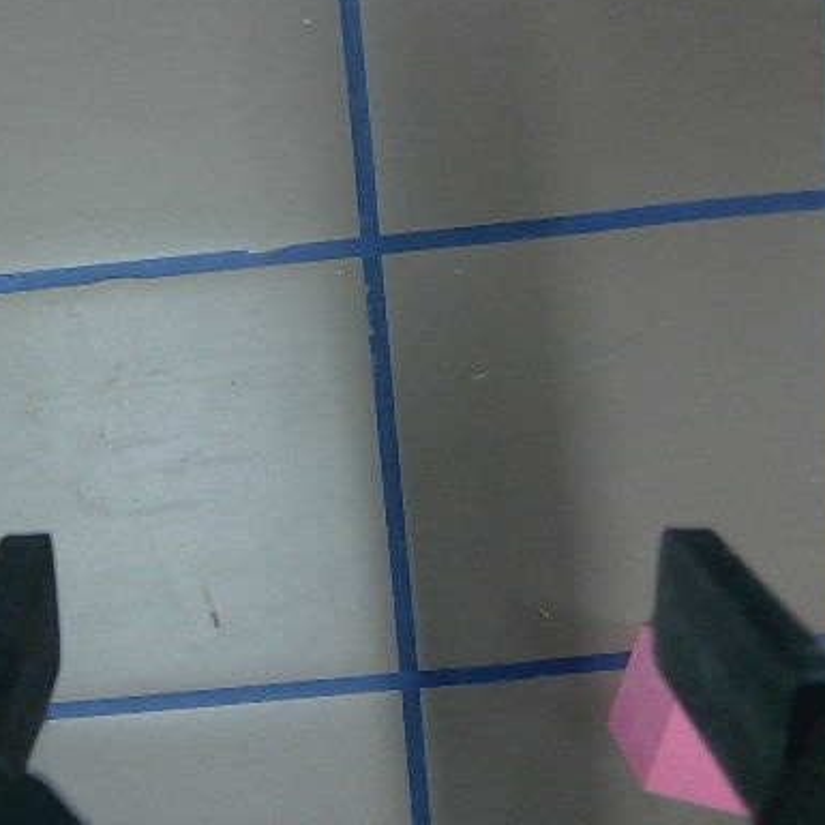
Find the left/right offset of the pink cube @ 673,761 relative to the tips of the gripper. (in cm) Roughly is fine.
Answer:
right: 17 cm
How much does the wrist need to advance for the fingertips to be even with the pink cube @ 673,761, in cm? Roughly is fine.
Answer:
28 cm
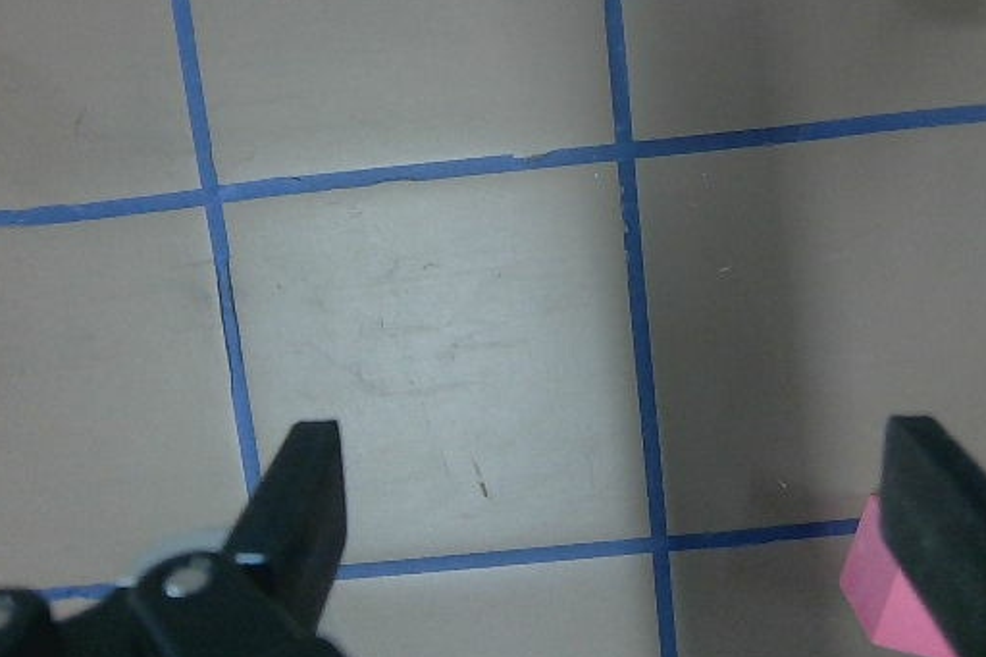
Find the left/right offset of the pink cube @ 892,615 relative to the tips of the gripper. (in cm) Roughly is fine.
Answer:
right: 17 cm
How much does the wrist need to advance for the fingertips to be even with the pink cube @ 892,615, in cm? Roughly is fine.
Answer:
28 cm
